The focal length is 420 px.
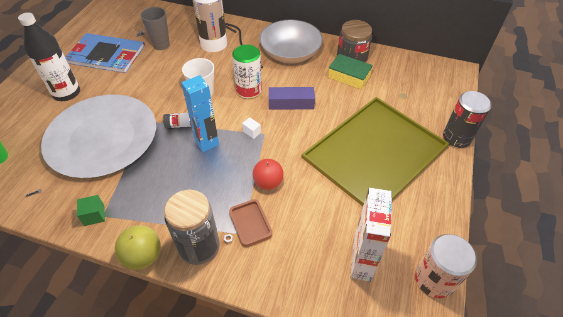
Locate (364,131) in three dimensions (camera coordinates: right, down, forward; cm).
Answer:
(19.6, -6.3, 98.7)

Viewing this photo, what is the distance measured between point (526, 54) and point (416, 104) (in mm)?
1507

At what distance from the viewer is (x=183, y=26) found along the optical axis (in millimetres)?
1248

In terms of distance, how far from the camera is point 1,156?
918 millimetres

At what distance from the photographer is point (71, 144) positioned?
95.6 cm

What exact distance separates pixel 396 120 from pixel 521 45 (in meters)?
1.632

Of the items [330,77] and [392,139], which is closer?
[392,139]

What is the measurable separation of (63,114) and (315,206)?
0.637m

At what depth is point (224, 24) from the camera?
1.135 m

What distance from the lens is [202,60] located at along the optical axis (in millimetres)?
1033

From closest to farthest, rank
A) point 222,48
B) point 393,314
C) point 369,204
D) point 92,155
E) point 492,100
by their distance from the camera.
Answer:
point 369,204
point 393,314
point 92,155
point 222,48
point 492,100

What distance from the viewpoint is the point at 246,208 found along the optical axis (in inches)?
33.65

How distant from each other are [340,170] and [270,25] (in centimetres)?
49.6

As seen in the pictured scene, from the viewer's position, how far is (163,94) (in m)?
1.065

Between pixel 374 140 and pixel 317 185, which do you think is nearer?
pixel 317 185

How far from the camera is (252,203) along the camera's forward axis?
861 mm

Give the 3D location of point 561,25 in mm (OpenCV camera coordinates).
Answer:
(1554, -738, 2321)
